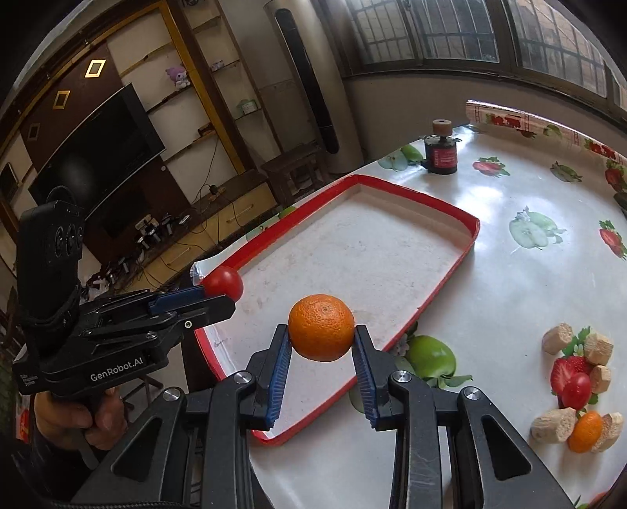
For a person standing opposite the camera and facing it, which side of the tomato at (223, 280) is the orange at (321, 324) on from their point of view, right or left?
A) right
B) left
B
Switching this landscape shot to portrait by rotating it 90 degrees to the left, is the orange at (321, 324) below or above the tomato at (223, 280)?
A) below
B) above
B
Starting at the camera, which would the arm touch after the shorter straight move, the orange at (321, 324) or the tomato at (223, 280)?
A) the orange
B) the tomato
A
